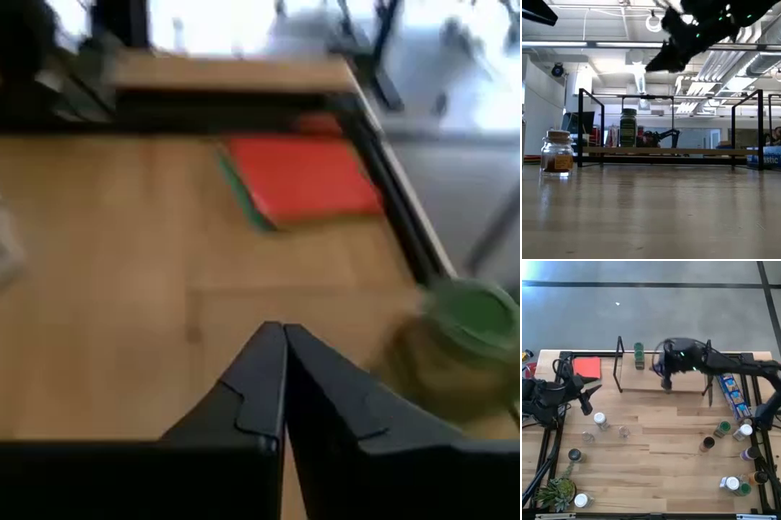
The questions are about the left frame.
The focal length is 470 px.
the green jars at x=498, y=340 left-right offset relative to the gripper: right 4.0 in
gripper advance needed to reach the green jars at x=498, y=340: 3.2 in
